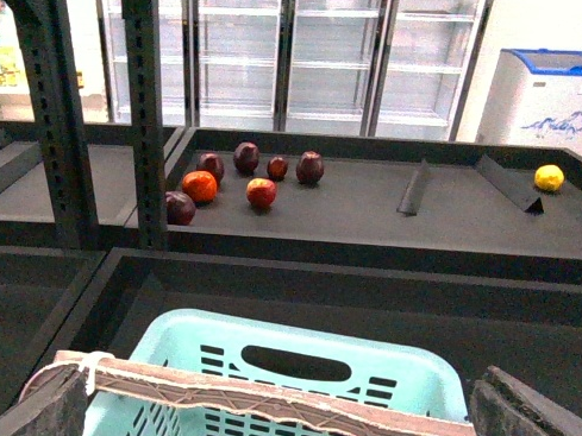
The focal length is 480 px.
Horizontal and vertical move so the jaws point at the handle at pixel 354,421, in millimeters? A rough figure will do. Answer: 58 millimetres to the right; 131 millimetres down.
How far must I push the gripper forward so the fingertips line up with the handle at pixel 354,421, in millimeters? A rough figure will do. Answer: 112 millimetres.
